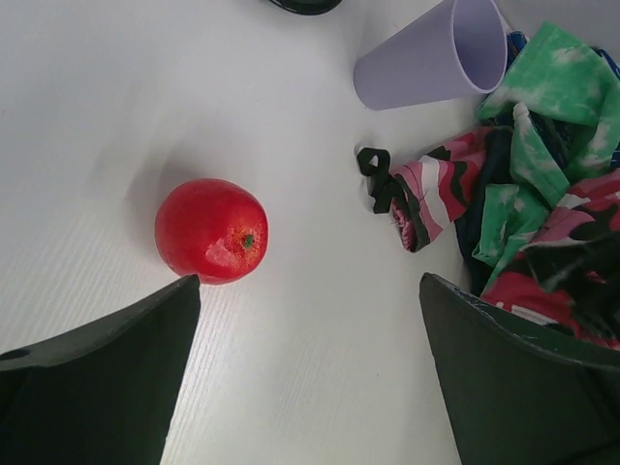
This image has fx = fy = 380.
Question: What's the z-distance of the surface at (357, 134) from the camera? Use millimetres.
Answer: approx. 410 millimetres

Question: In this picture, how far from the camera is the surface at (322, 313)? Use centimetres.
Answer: approx. 38.5 centimetres

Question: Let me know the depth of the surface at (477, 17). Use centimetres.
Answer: approx. 34.1 centimetres

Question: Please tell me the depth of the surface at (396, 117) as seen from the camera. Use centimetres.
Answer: approx. 45.0 centimetres

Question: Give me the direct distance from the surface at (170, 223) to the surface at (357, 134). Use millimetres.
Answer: approx. 237 millimetres

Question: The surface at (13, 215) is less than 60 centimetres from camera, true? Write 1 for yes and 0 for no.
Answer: 1

